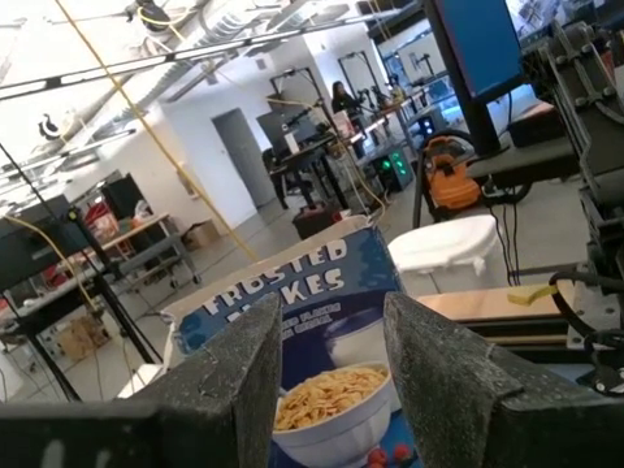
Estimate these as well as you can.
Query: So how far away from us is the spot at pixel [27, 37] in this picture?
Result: 3.31 m
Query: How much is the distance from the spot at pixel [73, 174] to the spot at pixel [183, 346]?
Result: 5.26 m
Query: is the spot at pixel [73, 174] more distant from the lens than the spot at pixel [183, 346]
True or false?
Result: True
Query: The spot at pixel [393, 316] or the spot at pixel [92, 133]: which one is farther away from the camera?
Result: The spot at pixel [92, 133]
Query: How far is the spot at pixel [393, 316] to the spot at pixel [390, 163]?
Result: 4.55 m
